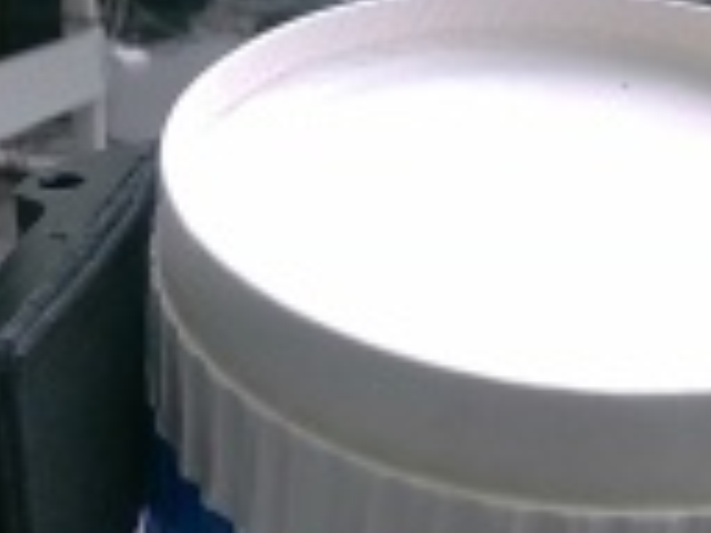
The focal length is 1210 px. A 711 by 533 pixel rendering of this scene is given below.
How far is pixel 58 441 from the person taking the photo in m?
0.08

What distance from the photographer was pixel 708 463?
6.6 centimetres

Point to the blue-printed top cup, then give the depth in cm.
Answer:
(563,469), 6.6 cm

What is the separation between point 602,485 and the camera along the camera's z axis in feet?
0.22

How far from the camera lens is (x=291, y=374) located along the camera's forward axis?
0.236 feet

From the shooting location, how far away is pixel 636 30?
4.28 inches

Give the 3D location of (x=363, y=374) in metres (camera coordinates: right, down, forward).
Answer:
(0.001, 0.006, 0.069)

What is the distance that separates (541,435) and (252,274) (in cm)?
2.0

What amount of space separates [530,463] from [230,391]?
20 millimetres

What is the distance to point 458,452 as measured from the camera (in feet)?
0.22

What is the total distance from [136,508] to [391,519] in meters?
0.03

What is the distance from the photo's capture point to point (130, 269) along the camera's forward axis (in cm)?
9.0

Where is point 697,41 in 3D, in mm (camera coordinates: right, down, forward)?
(31, -20, 107)

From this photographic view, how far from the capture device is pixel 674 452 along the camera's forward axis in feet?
0.22
